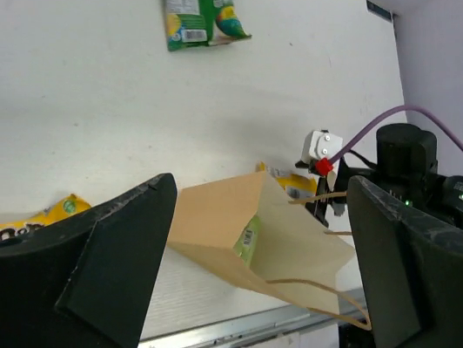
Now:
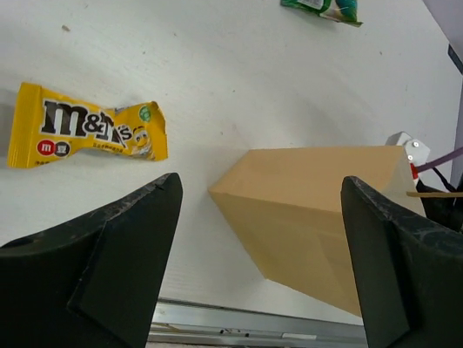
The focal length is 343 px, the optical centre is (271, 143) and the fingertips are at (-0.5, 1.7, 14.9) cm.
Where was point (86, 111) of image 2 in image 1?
[13, 229]
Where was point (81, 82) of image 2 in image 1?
[8, 202]
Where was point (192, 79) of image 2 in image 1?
[107, 154]
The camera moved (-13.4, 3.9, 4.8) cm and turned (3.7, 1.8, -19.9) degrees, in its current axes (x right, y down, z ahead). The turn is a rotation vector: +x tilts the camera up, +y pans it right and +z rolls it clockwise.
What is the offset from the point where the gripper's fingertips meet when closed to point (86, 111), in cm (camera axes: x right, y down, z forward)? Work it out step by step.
Same point in image 1: (13, 229)
Lens distortion: small
Without the rotation = (13, 229) rotated by (-3.7, -1.8, 19.9) degrees = (-25, 156)
Shift in x = -25 - 86 = -111 px
Pixels from centre = -25 - 271 = -296 px
Depth = (focal length × move right - pixels from centre × move ahead) / shift = (343 × (-13.4) - (-296) × 4.8) / (-111) = (-4596.2 - (-1420.8)) / (-111) = -3175.4 / (-111) = 28.6 cm
Right of the camera ≈ -15.7 cm
Down from the camera ≈ -2.7 cm
From the fingertips = (right, down, depth) - fingertips = (-15.7, -2.7, 28.6) - (-0.5, 1.7, 14.9) = (-15.2, -4.4, 13.7) cm
If I closed now, would that point be between the fingertips? no
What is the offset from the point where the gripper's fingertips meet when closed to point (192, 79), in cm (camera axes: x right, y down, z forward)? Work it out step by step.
Same point in image 1: (107, 154)
Lens distortion: small
Without the rotation = (107, 154) rotated by (-3.7, -1.8, 19.9) degrees = (96, 117)
Shift in x = 96 - 192 = -96 px
Pixels from centre = 96 - 271 = -175 px
Depth = (focal length × move right - pixels from centre × move ahead) / shift = (343 × (-13.4) - (-175) × 4.8) / (-96) = (-4596.2 - (-840)) / (-96) = -3756.2 / (-96) = 39.1 cm
Right of the camera = (x - centre x) × depth / focal length = (192 - 271) × 39.1 / 343 = -9.0 cm
Down from the camera = (y - centre y) × depth / focal length = (79 - 143) × 39.1 / 343 = -7.3 cm
From the fingertips = (right, down, depth) - fingertips = (-9.0, -7.3, 39.1) - (-0.5, 1.7, 14.9) = (-8.5, -9.0, 24.2) cm
If I closed now, would that point be between the fingertips? no
